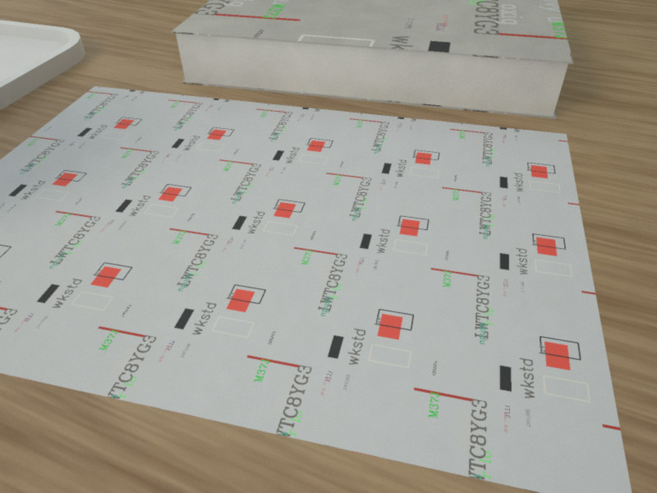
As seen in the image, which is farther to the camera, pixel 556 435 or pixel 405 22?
pixel 405 22

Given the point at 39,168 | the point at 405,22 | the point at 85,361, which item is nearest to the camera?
the point at 85,361

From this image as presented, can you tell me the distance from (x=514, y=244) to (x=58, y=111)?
278 mm

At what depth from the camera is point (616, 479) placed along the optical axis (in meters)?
0.153

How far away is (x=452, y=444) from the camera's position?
0.161m

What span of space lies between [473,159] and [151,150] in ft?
0.570

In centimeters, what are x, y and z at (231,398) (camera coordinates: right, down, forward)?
(-3.2, 5.0, 17.4)

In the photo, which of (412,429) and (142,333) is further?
(142,333)

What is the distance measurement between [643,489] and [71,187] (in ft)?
0.869

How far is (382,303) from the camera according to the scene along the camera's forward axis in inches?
8.04

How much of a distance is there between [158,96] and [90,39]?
0.129 metres

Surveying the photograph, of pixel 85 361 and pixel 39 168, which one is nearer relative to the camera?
pixel 85 361

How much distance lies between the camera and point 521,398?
173 millimetres

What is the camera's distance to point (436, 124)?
1.009ft

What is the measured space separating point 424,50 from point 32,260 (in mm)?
229

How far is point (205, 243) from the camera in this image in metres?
0.232

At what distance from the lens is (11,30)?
412mm

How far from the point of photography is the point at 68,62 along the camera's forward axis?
0.373 m

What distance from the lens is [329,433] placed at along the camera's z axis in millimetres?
164

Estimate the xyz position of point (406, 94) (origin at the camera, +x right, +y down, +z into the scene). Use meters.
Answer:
(0.047, -0.093, 0.324)

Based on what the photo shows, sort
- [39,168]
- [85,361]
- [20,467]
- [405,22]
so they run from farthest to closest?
[405,22] → [39,168] → [85,361] → [20,467]

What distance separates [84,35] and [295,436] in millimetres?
389

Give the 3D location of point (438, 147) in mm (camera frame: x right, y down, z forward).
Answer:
(60, -54, 289)
